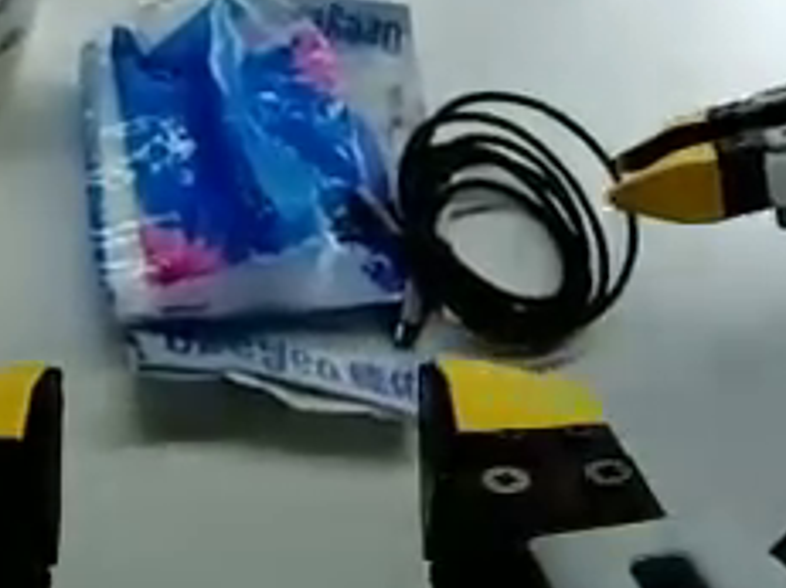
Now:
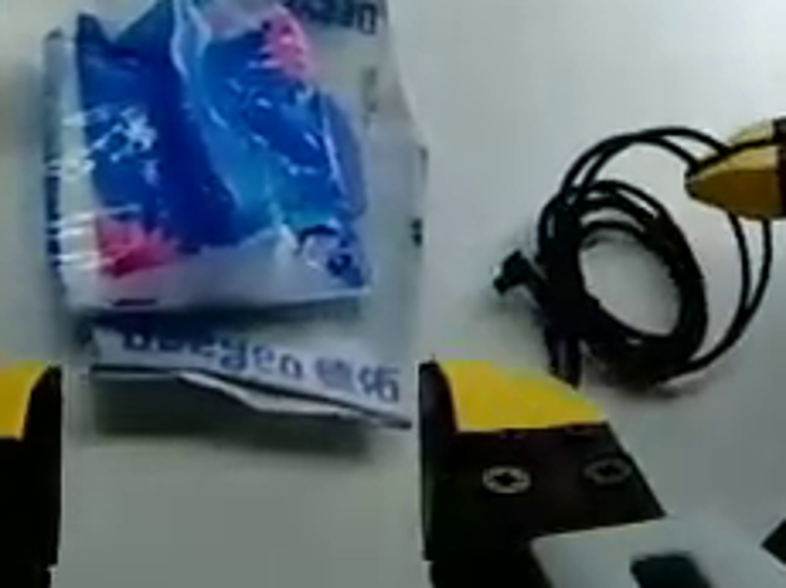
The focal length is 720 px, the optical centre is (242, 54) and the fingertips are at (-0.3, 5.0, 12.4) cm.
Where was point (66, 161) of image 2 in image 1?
[108, 171]
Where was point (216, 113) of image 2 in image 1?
[256, 126]
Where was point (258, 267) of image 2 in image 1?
[301, 274]
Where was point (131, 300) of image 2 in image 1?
[180, 307]
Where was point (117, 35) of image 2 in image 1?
[151, 49]
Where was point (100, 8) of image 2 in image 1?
[136, 21]
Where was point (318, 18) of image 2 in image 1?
[345, 36]
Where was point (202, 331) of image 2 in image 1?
[242, 334]
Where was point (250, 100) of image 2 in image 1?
[284, 113]
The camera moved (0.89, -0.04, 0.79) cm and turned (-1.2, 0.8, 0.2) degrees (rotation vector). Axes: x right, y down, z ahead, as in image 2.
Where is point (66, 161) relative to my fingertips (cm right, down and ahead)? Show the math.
Same point in image 1: (108, 171)
Lens distortion: small
Without the rotation = (108, 171) rotated by (1.2, -0.8, -0.2) degrees = (98, 156)
Shift in x = 98 - 66 = 32 px
Pixels from centre = 98 - 242 = -144 px
Depth = (focal length * move right - pixels from centre * move ahead) / shift = (720 * 0.89 - (-144) * 0.79) / 32 = (640.8 - (-113.76)) / 32 = 754.56 / 32 = 23.6 cm
Right of the camera: about -6.0 cm
Down from the camera: about 3.6 cm
From the fingertips = (right, down, depth) - fingertips = (-6.0, 3.6, 23.6) - (-0.3, 5.0, 12.4) = (-5.7, -1.4, 11.2) cm
Between the fingers? no
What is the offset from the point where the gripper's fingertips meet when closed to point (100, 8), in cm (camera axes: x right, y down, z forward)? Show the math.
Same point in image 1: (136, 21)
Lens distortion: small
Without the rotation = (136, 21) rotated by (1.2, -0.8, -0.2) degrees = (125, 6)
Shift in x = 125 - 100 = 25 px
Pixels from centre = 125 - 242 = -117 px
Depth = (focal length * move right - pixels from centre * move ahead) / shift = (720 * 0.89 - (-117) * 0.79) / 25 = (640.8 - (-92.43)) / 25 = 733.23 / 25 = 29.3 cm
Right of the camera = (x - centre x) * depth / focal length = (100 - 242) * 29.3 / 720 = -5.8 cm
Down from the camera = (y - centre y) * depth / focal length = (8 - 54) * 29.3 / 720 = -1.9 cm
From the fingertips = (right, down, depth) - fingertips = (-5.8, -1.9, 29.3) - (-0.3, 5.0, 12.4) = (-5.5, -6.9, 16.9) cm
Between the fingers? no
